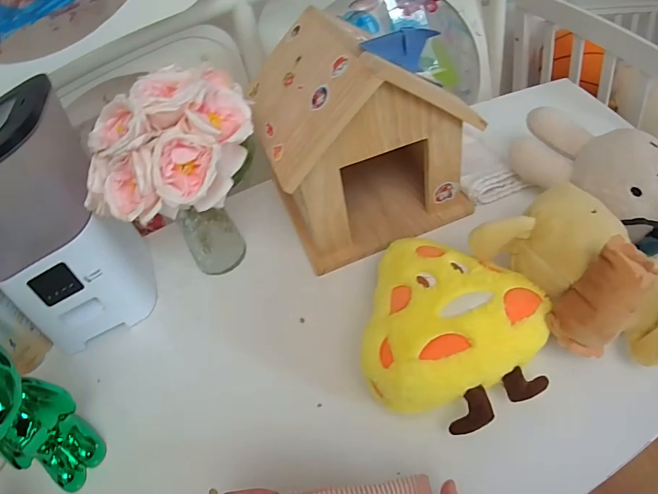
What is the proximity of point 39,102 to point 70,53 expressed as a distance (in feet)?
0.486

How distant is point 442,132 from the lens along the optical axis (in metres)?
0.489

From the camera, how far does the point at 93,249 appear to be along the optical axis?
19.31 inches

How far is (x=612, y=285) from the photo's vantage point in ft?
1.120

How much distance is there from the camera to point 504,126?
717 millimetres

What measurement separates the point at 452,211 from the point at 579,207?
197 millimetres

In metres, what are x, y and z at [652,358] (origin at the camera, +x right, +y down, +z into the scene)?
(0.345, 0.113, 0.377)

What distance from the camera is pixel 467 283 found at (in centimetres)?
40.6

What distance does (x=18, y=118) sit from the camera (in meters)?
0.358

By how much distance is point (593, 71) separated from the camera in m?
0.777

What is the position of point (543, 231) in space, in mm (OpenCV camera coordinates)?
(210, -18, 404)

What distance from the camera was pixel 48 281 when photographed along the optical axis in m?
0.456

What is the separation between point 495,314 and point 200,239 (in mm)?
365

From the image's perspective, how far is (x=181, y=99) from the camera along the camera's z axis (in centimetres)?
41.8

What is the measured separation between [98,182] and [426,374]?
14.99 inches

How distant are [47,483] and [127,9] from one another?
24.29 inches

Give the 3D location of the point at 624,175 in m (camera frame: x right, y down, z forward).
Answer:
(0.354, -0.094, 0.452)

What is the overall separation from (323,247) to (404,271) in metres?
0.143
